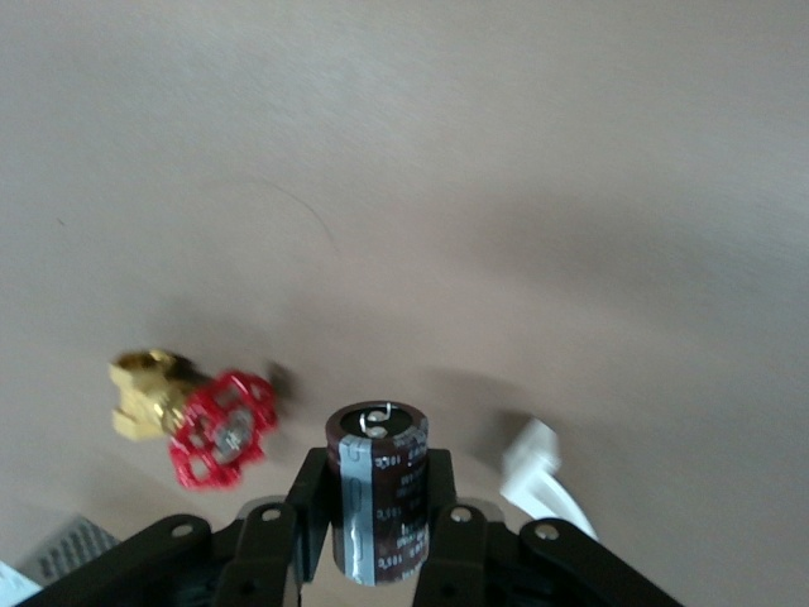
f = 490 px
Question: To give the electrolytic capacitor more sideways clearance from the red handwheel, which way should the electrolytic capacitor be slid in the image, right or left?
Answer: right

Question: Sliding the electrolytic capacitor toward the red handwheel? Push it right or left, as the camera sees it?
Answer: left

